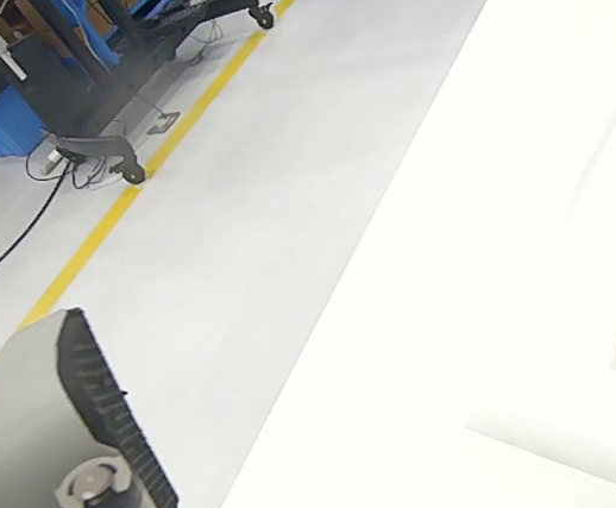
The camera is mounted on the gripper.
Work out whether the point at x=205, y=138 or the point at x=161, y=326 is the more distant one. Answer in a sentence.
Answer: The farther one is the point at x=205, y=138.
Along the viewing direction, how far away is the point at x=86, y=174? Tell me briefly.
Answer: Around 2.39m.
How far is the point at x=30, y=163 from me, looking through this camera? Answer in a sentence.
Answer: It's roughly 2.72m from the lens.
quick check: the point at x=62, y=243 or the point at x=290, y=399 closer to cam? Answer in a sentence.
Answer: The point at x=290, y=399 is closer.
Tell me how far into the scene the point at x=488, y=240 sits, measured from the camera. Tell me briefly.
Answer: 0.41m, roughly.
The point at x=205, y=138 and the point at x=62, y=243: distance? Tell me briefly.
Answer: 0.60m
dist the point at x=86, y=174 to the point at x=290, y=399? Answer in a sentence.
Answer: I get 2.21m.
